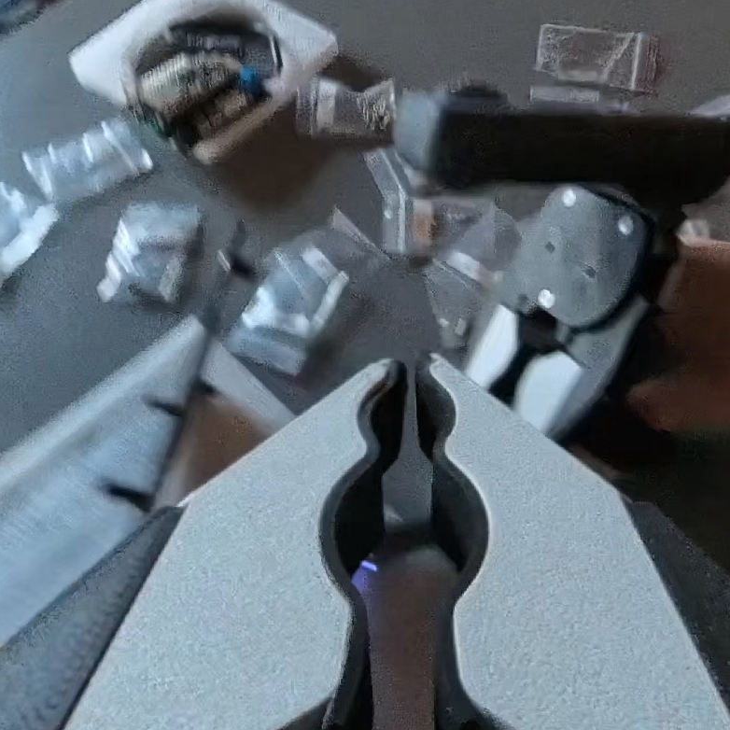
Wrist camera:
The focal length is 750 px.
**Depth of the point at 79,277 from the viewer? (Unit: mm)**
Approximately 426 mm

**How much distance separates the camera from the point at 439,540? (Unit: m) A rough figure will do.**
Approximately 0.11 m

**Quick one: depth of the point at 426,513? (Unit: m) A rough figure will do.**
Approximately 0.35 m

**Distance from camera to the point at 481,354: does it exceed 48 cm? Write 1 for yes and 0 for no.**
0

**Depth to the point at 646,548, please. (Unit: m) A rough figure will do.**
Approximately 0.08 m

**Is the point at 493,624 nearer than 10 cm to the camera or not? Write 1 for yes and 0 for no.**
1

